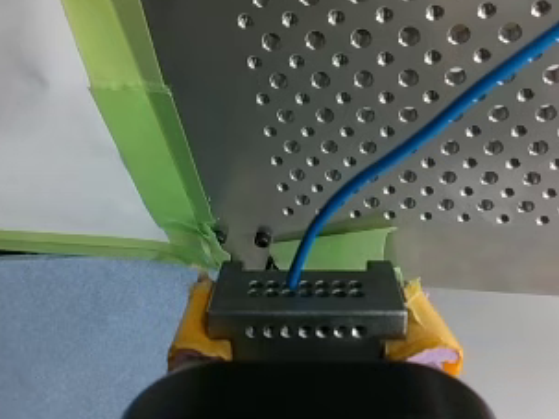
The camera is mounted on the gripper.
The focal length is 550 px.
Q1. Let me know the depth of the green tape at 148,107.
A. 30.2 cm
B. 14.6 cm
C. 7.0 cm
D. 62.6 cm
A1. A

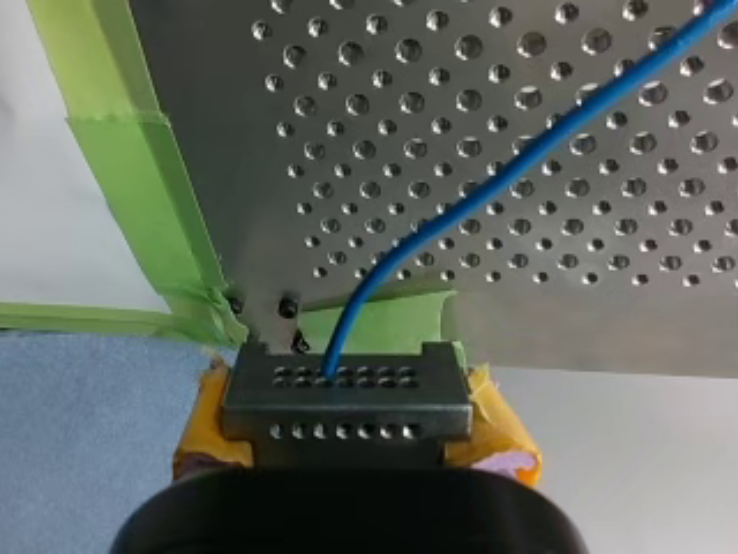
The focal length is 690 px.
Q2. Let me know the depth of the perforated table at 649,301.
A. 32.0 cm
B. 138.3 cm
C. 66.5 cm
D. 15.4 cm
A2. A

